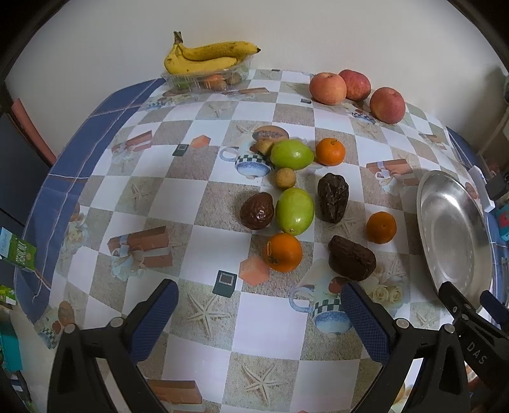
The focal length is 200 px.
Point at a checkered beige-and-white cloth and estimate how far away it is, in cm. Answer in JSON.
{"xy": [203, 203], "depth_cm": 22.2}
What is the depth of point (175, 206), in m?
0.222
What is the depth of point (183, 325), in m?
0.165
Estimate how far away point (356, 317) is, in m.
0.085
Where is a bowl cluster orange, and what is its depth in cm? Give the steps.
Pixel: (282, 252)
Edges: (266, 244), (301, 261)
Size in the image = sqrt((301 - 266)^2 + (261 - 244)^2) = 39 px
Actual size ≈ 3.4 cm
Distance = focal length * actual size / size in the image = 200 * 3.4 / 39 = 17.4 cm
